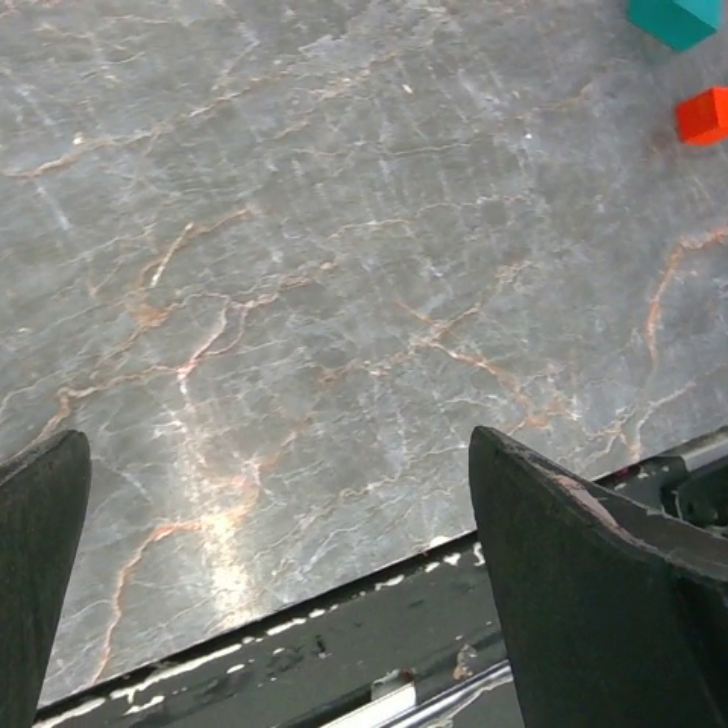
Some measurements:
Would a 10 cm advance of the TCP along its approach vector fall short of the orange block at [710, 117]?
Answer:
yep
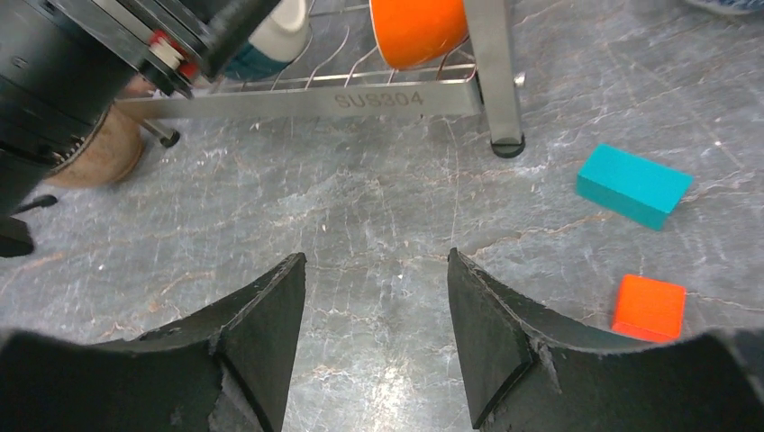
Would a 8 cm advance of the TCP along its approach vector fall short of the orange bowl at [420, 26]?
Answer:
yep
